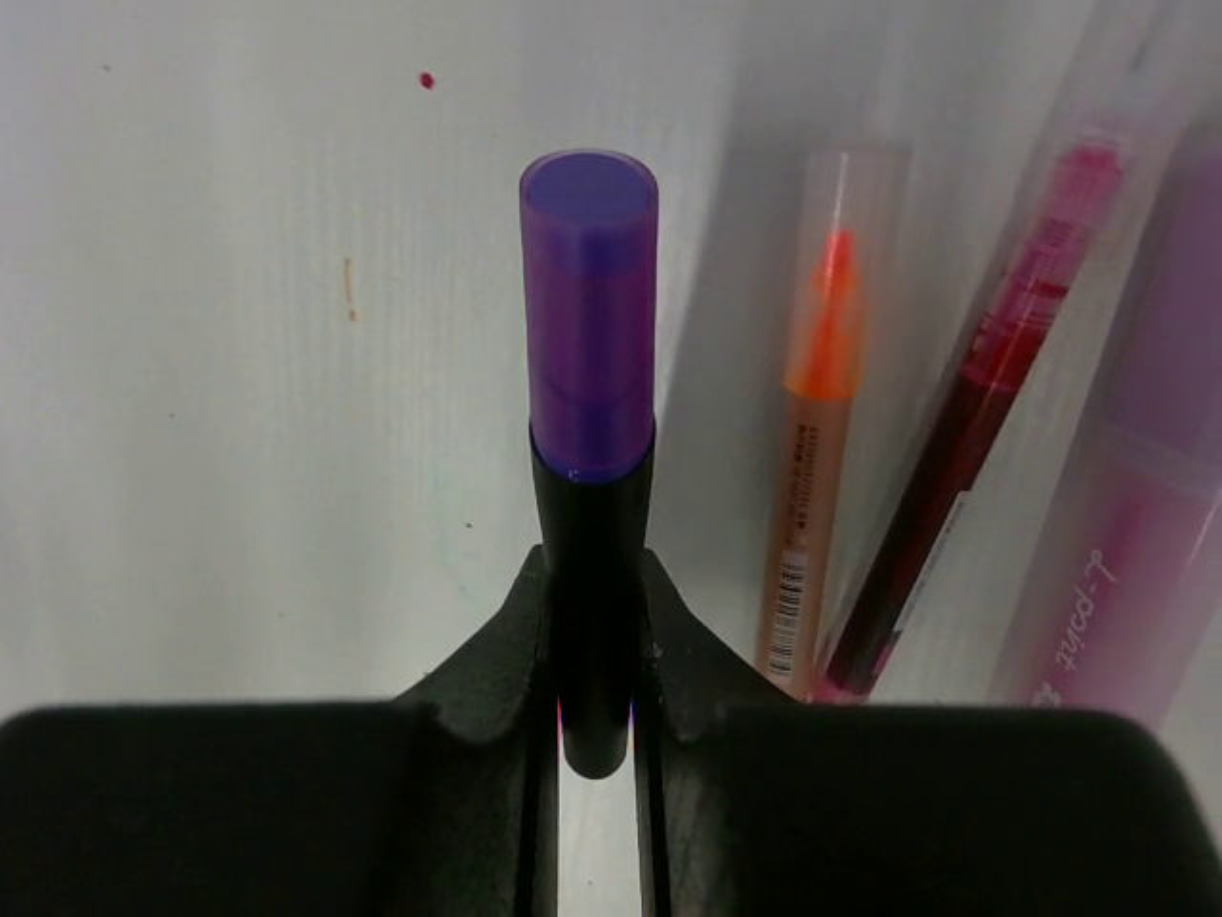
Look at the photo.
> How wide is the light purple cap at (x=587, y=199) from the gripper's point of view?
Around 1.4 centimetres
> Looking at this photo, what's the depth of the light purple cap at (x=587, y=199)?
Around 7.8 centimetres
